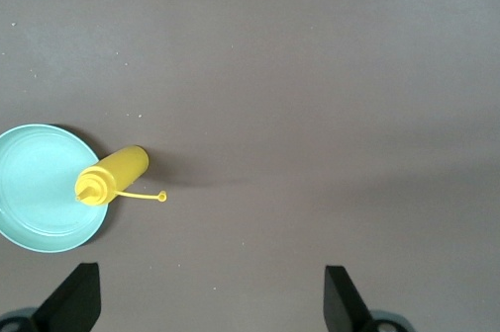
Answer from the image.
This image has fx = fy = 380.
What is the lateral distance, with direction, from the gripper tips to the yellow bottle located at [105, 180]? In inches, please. 5.5 inches left
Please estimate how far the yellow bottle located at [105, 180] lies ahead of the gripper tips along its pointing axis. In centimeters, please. 26.8 centimeters
